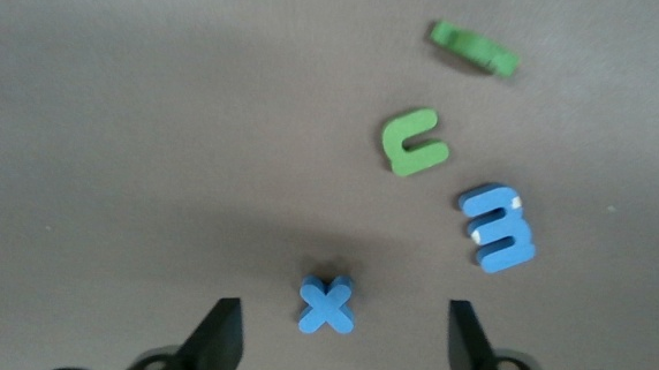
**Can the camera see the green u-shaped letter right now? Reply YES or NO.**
YES

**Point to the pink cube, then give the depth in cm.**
Not in this picture

